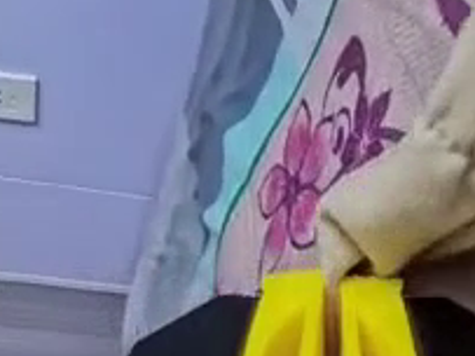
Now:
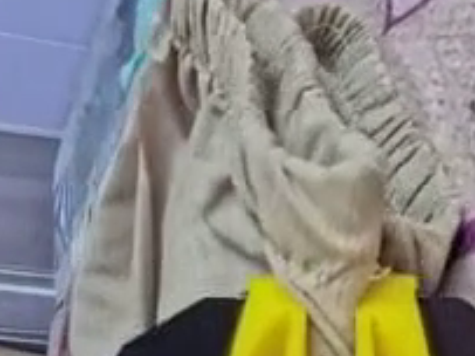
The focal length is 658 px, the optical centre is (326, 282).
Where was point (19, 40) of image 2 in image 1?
[83, 194]
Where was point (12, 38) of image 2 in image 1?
[75, 191]
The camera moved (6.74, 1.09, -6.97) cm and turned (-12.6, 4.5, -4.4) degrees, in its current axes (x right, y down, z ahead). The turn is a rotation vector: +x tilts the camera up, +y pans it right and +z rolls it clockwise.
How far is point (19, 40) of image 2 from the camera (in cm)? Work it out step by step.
In image 1: (83, 194)
Lens distortion: too large to triangulate
Depth by eye ≈ 112.0 cm
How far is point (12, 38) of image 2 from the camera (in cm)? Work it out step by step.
In image 1: (75, 191)
Lens distortion: too large to triangulate
Depth by eye ≈ 111.3 cm
